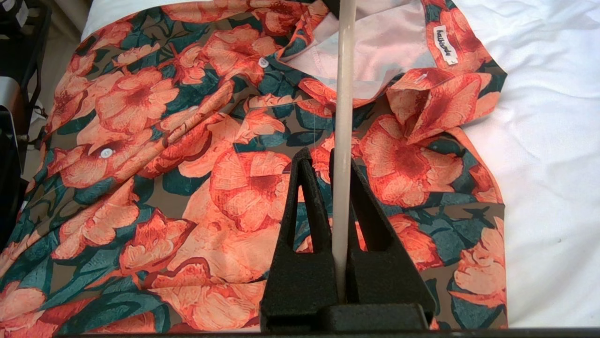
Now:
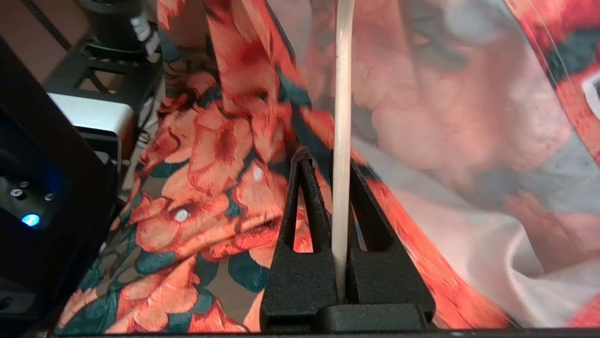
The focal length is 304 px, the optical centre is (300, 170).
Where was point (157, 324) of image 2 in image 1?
[106, 238]
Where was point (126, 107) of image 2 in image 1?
[10, 80]
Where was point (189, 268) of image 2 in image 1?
[128, 188]
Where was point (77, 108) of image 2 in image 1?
out of view
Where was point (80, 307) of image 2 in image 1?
[21, 251]
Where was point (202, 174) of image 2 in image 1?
[114, 118]
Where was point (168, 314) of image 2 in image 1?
[115, 229]
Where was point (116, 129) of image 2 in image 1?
[4, 103]
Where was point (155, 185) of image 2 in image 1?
[67, 140]
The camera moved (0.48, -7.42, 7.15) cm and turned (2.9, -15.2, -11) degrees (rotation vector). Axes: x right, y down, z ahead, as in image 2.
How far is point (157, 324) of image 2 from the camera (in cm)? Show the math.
Match in image 1: (106, 238)
Lens distortion: small
Without the rotation = (106, 238) rotated by (-2.9, 15.2, 11) degrees = (194, 218)
Disparity in y = 218 − 324 = -106 px
Pixels from centre = 218 − 170 = 48 px
Depth = (focal length × move down − pixels from centre × move ahead) ÷ disparity = (304 × (-7.42) − 48 × 7.15) ÷ (-106) = (-2255.68 − 343.2) ÷ (-106) = -2598.88 ÷ (-106) = 24.5 cm
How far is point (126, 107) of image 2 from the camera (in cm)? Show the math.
Match in image 1: (10, 80)
Lens distortion: small
Without the rotation = (10, 80) rotated by (-2.9, 15.2, 11) degrees = (154, 73)
Disparity in y = 73 − 107 = -34 px
Pixels from centre = 73 − 170 = -97 px
Depth = (focal length × move down − pixels from centre × move ahead) ÷ disparity = (304 × (-7.42) − (-97) × 7.15) ÷ (-34) = (-2255.68 − (-693.55)) ÷ (-34) = -1562.13 ÷ (-34) = 45.9 cm
